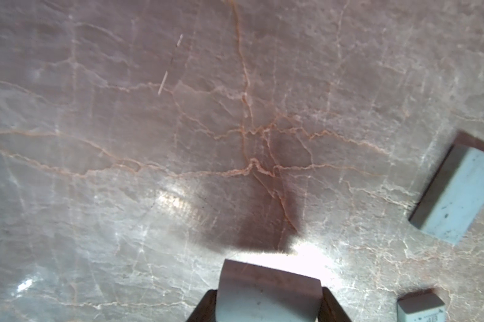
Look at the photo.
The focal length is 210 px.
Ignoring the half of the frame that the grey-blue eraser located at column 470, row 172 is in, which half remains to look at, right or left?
left
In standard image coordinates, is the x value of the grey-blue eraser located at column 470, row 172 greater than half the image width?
yes
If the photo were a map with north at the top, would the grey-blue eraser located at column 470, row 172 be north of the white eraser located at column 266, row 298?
yes
